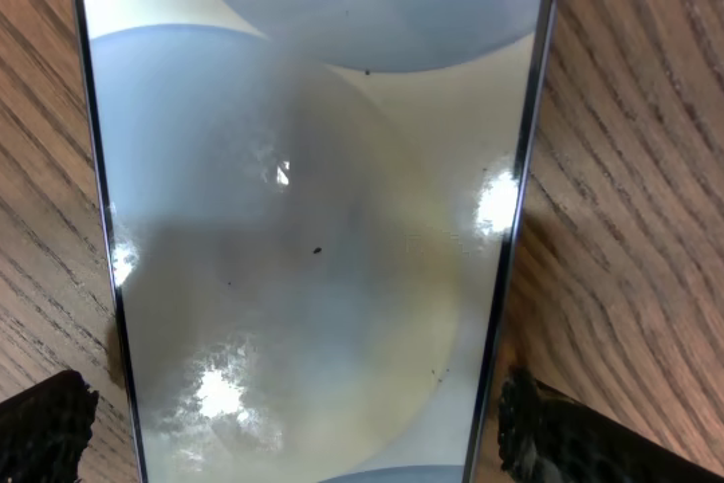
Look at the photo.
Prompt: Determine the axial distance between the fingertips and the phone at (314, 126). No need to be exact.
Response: 5 millimeters

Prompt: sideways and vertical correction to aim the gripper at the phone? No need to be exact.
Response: 3 millimeters to the right / 57 millimeters up

